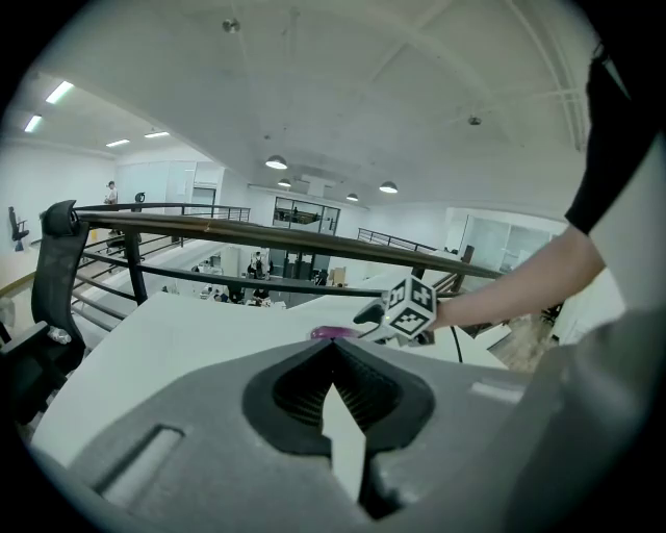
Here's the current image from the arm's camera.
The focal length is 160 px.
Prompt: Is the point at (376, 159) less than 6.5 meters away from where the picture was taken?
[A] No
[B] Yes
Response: B

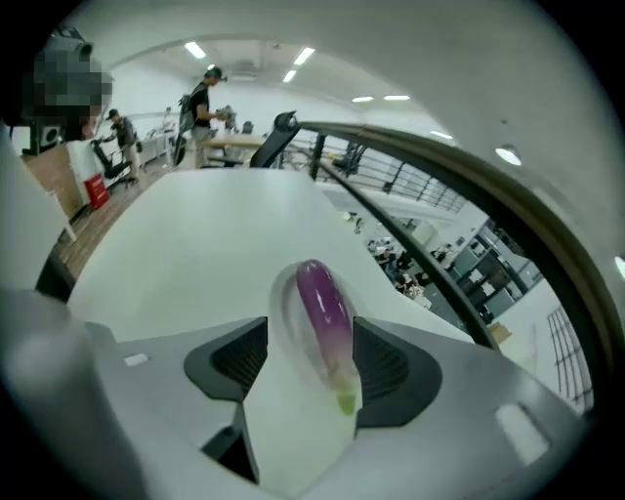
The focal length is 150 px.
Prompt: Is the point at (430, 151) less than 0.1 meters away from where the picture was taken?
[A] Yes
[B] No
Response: B

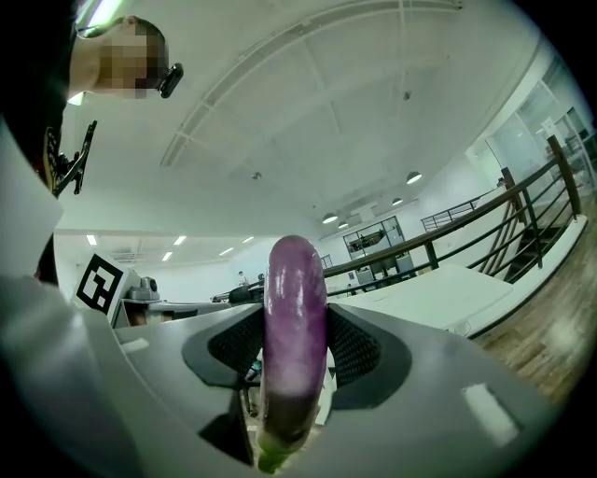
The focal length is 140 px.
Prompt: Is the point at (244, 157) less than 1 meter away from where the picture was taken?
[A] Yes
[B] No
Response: B

